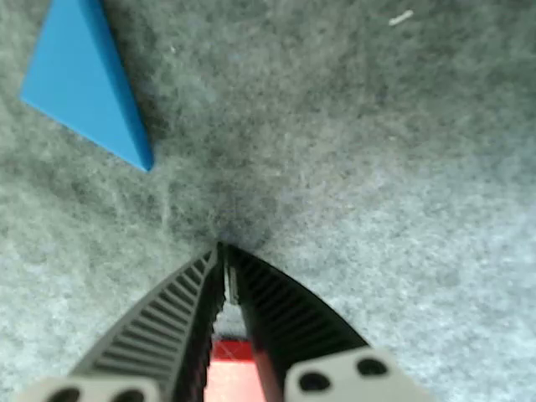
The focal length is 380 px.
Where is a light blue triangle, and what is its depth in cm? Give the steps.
Position in the image: (84, 79)
Edge pixels: (34, 107), (126, 76)
Size in pixels = √((126 - 34)² + (107 - 76)²) = 97 px
Actual size ≈ 2.3 cm
Distance = focal length × actual size / size in pixels = 380 × 2.3 / 97 = 9.0 cm
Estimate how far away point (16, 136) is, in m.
0.105
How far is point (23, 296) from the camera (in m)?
0.136
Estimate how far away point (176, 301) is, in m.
0.095
